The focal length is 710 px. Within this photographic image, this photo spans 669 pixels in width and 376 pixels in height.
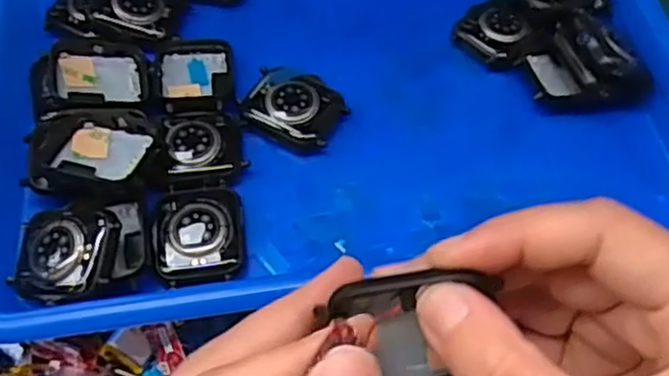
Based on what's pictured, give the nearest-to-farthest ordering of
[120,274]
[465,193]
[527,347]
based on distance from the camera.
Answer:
[527,347]
[120,274]
[465,193]

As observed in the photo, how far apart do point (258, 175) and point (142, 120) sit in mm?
54

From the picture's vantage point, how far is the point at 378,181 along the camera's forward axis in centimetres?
31.8

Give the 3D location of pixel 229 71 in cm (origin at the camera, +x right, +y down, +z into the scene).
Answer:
(-5.0, -5.6, 34.1)

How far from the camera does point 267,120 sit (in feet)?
1.062

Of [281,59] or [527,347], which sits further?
[281,59]

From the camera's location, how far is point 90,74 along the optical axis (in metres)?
0.327

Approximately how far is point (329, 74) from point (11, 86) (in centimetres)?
14.6

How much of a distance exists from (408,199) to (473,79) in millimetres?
74

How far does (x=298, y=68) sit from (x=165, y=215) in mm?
100

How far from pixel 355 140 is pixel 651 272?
177mm

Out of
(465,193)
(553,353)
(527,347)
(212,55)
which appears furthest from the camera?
(212,55)

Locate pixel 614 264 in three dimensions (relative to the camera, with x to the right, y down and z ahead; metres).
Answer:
(0.067, 0.018, 0.171)

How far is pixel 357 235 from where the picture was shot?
304mm

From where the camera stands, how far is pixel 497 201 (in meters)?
0.312

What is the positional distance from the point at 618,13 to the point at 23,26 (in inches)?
11.68

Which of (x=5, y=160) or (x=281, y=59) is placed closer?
(x=5, y=160)

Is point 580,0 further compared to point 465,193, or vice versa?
point 580,0

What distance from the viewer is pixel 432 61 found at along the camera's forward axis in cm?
35.4

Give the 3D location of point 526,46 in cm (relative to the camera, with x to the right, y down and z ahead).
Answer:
(9.4, -7.0, 34.9)

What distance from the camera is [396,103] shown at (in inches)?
13.35

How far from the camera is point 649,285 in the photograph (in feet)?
0.555

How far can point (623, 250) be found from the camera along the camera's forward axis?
17.0 centimetres
